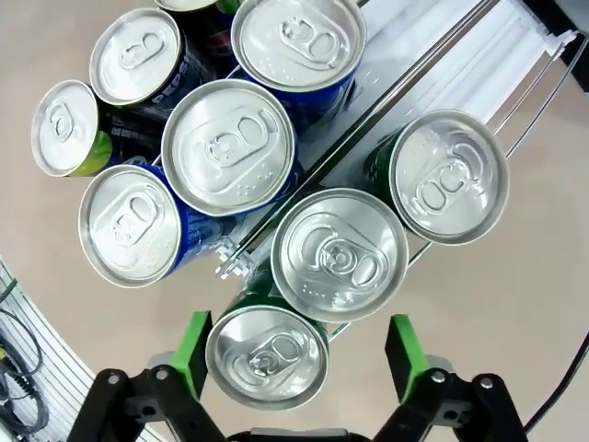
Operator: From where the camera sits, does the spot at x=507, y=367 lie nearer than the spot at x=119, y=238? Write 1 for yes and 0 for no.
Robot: 0
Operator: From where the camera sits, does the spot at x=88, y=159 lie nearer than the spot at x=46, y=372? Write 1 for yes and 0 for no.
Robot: 1
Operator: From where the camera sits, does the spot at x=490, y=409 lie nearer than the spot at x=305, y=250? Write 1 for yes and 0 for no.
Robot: 1
